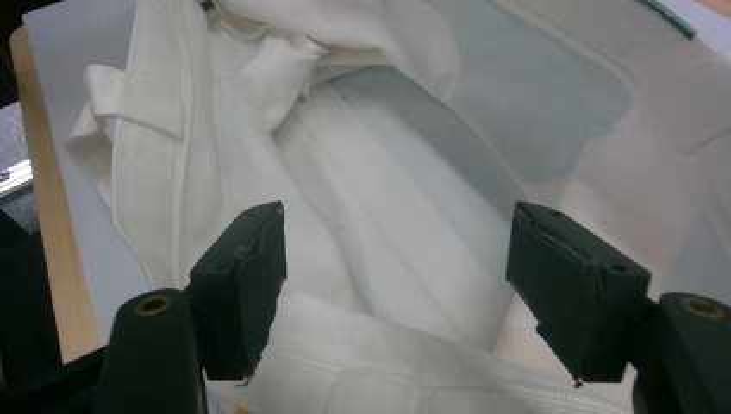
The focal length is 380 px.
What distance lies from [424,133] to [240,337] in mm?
215

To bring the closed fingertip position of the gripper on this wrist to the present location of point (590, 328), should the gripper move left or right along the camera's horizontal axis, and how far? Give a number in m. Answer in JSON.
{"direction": "right", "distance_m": 0.033}

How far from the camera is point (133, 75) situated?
0.170m

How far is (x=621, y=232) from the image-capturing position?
157 millimetres

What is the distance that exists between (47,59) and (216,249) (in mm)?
402

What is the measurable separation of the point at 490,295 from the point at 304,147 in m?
0.154

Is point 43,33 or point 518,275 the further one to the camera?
point 43,33

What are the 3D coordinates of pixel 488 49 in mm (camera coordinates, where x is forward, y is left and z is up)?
(214, -71, 90)

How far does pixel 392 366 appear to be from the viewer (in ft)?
0.403

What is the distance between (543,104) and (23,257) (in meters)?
0.452

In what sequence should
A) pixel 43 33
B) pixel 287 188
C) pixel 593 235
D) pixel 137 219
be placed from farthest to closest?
pixel 43 33, pixel 287 188, pixel 137 219, pixel 593 235

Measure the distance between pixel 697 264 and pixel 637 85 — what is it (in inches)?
2.78

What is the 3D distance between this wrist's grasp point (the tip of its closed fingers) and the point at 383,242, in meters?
0.112

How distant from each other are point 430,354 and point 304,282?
0.280 ft

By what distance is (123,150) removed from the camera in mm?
155

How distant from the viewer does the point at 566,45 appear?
0.166m

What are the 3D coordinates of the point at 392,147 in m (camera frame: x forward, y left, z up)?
(0.258, -0.019, 0.041)

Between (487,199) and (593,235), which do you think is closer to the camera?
(593,235)

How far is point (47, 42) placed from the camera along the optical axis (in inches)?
14.04

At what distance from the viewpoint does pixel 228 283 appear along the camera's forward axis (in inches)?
2.67

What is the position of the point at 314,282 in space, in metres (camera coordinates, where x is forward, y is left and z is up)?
(0.192, 0.026, -0.039)

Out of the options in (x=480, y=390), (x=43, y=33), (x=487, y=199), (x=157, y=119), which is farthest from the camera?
(x=43, y=33)

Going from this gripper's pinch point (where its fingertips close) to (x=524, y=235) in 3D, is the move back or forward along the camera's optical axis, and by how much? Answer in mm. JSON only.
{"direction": "back", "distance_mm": 21}

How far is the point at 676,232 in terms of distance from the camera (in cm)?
14.1

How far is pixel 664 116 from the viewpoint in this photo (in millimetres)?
137

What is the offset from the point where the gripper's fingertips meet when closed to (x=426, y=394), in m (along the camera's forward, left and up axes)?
(0.002, -0.010, -0.051)

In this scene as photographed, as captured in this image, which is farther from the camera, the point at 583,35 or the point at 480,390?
the point at 583,35
